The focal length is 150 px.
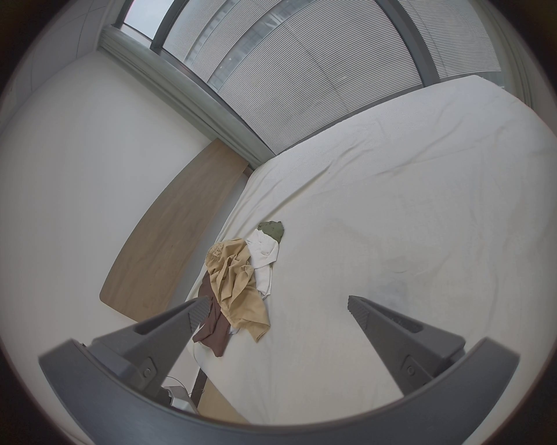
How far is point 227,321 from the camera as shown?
429 mm

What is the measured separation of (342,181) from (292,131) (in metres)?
0.912

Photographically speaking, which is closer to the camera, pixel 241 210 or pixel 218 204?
pixel 241 210

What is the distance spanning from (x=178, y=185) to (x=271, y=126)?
0.885m

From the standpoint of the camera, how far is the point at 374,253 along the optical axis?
293 millimetres

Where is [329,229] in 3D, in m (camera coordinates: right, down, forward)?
(0.147, 0.017, 0.421)

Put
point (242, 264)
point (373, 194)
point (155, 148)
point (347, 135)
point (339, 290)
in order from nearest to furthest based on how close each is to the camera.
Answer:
point (339, 290) < point (373, 194) < point (242, 264) < point (347, 135) < point (155, 148)

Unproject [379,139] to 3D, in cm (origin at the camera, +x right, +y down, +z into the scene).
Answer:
(40.3, -33.1, 47.7)

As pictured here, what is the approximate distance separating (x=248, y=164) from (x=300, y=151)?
0.639 m

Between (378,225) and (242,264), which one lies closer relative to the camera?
(378,225)

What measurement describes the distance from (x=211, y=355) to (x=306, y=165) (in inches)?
36.88

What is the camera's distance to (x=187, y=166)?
978 mm

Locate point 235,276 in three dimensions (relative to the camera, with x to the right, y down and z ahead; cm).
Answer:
(-13.5, 17.0, 45.4)

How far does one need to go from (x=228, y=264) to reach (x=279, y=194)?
1.393 ft

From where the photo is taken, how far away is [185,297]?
801mm

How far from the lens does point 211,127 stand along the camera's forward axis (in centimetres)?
109.5

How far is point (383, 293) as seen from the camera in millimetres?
236

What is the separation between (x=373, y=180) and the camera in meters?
0.401

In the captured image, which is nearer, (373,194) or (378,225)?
(378,225)

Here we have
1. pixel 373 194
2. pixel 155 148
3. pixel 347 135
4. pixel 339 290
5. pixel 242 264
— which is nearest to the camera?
pixel 339 290

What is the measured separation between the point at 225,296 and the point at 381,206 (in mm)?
534

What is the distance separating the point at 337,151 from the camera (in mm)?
627

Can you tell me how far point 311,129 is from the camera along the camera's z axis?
1.082 m
